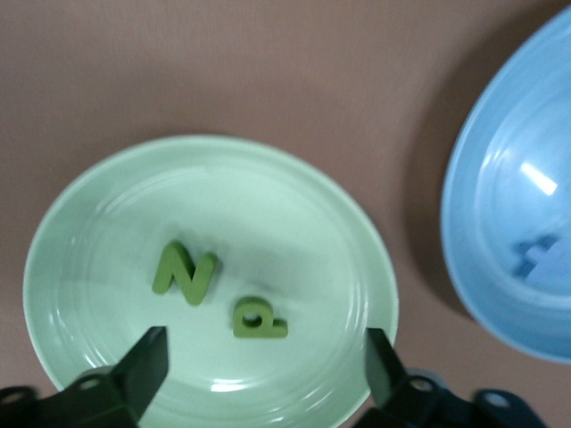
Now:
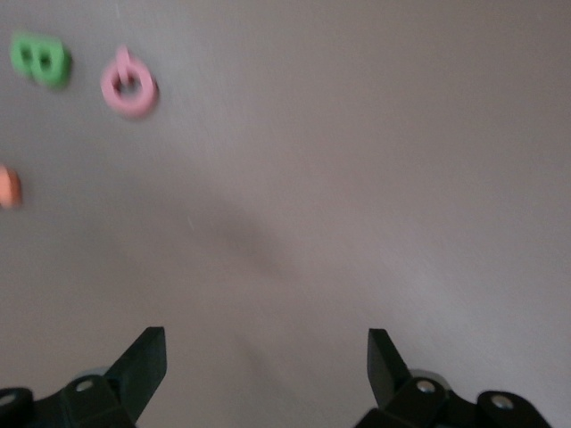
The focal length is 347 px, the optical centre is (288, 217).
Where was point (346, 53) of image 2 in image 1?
out of view
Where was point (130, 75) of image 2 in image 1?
out of view
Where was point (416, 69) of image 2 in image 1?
out of view
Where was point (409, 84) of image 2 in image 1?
out of view
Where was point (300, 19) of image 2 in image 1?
out of view
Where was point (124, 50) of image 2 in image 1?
out of view
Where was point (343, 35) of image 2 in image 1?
out of view
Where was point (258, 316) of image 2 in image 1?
out of view
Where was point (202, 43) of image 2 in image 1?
out of view
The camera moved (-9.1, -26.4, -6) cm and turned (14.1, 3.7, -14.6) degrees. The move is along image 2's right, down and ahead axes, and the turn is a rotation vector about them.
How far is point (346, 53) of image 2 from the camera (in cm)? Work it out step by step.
Match in image 1: out of view, so can't triangulate
Depth by eye ≈ 22.9 cm
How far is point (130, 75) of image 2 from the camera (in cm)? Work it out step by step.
Match in image 1: out of view, so can't triangulate
Depth by eye ≈ 22.0 cm
